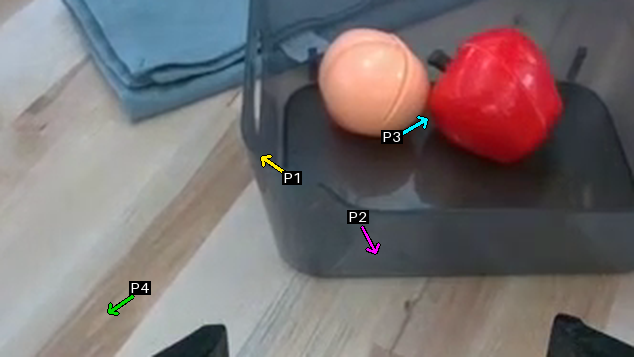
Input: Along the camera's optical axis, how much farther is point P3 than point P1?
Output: 111 mm.
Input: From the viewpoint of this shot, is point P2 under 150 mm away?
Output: No.
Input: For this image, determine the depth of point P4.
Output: 262 mm.
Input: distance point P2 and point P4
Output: 116 mm.
